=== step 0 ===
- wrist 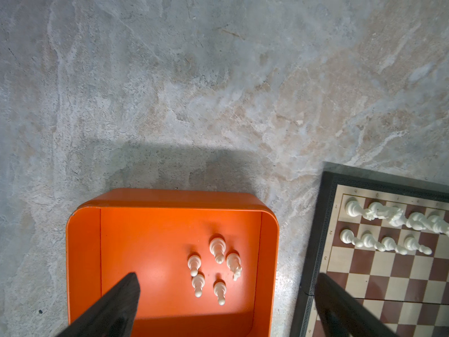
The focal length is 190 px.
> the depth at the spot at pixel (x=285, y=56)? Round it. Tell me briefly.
It's about 9in away.
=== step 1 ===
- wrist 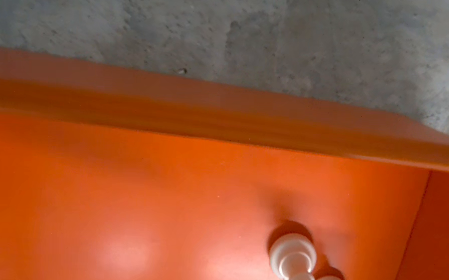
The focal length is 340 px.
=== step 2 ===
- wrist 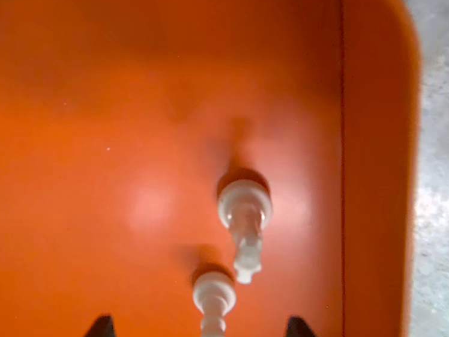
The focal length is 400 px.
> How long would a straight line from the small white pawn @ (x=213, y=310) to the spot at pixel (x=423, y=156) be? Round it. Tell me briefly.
Best guess: 3in.
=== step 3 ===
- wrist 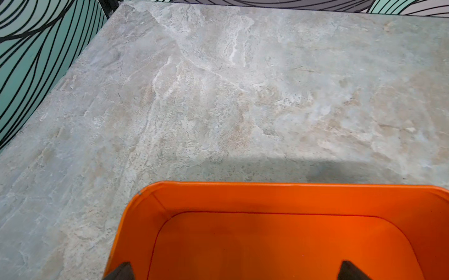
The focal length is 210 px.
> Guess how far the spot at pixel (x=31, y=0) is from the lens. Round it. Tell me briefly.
11in.
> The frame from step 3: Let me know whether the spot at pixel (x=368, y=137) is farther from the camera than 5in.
Yes
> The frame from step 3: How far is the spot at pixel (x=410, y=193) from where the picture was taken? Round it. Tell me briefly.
It's roughly 4in from the lens.
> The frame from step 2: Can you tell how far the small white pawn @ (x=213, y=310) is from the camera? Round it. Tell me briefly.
The camera is 6in from the small white pawn @ (x=213, y=310).
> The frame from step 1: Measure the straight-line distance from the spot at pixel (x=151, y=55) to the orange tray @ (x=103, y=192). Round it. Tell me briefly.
About 2in.
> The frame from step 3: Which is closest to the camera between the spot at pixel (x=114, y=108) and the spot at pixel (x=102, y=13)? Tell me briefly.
Closer: the spot at pixel (x=114, y=108)
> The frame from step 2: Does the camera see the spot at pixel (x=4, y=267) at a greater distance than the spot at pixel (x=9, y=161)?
Yes
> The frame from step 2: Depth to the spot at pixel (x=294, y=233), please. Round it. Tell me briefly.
About 6in.
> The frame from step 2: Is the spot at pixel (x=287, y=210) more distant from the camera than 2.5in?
Yes
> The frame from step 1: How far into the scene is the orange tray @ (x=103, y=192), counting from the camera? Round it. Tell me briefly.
The orange tray @ (x=103, y=192) sits about 5in away.
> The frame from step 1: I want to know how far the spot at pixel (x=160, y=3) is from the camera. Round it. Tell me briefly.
It's about 5in away.
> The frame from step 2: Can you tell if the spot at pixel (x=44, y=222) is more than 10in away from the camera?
No
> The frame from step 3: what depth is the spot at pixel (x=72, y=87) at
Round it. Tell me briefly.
That's 10in.
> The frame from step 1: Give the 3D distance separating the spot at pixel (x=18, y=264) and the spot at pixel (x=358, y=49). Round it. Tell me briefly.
Approximately 6in.
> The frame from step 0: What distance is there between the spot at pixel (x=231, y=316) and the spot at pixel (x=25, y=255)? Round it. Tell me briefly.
About 10in apart.
